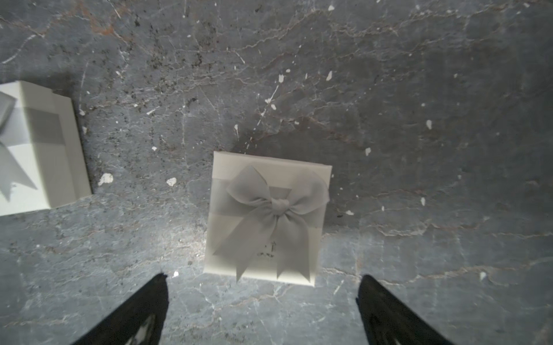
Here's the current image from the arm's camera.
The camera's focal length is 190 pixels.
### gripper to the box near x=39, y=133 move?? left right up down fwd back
143mm left, 55mm up and 54mm forward.

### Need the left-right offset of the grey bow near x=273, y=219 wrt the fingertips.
Approximately 3mm right.

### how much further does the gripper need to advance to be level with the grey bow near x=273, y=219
31mm from the fingertips.

